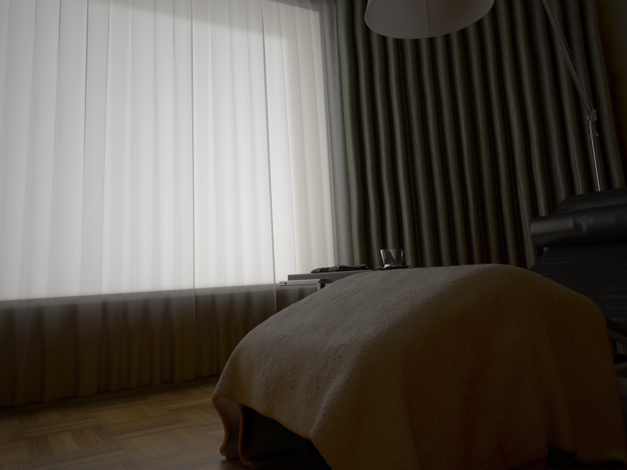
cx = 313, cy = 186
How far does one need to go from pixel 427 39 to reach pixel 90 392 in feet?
8.63

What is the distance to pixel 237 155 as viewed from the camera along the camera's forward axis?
3.00 m

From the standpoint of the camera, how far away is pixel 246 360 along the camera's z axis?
144cm

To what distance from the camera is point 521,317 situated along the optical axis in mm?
1261

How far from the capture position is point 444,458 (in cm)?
109

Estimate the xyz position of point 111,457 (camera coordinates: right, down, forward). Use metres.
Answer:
(-0.61, 0.82, 1.64)

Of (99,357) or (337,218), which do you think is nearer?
(99,357)

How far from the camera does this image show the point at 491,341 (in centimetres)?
121

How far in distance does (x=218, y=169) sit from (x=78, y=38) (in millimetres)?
950

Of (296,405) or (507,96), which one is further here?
(507,96)

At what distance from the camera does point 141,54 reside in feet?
9.30

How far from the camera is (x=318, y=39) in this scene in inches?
137

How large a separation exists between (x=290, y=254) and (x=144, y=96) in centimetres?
116

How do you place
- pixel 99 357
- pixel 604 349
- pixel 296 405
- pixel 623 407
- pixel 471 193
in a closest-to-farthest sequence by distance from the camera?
1. pixel 296 405
2. pixel 604 349
3. pixel 623 407
4. pixel 99 357
5. pixel 471 193

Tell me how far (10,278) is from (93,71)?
3.43 feet

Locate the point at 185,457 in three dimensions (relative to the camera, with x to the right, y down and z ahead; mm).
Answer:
(-377, 801, 1597)

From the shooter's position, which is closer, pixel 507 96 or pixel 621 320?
pixel 621 320

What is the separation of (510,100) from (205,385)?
231 centimetres

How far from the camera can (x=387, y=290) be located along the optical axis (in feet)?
4.50

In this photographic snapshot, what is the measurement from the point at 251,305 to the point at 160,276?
53 centimetres

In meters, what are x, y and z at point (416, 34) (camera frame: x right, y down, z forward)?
(0.41, -0.60, 2.14)

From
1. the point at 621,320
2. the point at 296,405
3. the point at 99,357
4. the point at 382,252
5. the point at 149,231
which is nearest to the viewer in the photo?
the point at 296,405

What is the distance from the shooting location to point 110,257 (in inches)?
102
